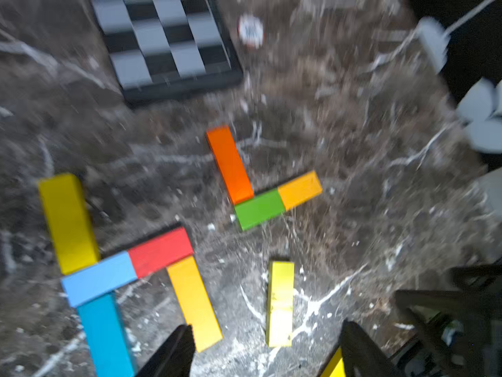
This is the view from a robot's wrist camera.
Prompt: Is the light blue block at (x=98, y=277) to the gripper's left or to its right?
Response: Left

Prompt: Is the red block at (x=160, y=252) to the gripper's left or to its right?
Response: Left

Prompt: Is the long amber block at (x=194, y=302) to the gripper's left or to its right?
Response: Left

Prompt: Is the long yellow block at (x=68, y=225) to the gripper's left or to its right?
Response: Left

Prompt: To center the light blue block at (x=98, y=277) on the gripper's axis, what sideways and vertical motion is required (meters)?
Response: Left: 0.163 meters, down: 0.079 meters

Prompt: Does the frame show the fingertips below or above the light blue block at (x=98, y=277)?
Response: Below

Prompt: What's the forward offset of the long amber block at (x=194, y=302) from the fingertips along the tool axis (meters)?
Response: Around 0.115 meters

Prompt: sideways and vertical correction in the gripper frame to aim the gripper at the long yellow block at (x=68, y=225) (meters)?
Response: Left: 0.194 meters, down: 0.036 meters

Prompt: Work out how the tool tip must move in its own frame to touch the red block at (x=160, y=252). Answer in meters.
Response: Left: 0.111 meters, down: 0.070 meters, forward: 0.136 meters

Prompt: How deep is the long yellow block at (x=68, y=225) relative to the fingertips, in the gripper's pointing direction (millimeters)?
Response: Around 133 millimeters

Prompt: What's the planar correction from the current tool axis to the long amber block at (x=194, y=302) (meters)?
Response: Left: 0.075 meters, down: 0.117 meters

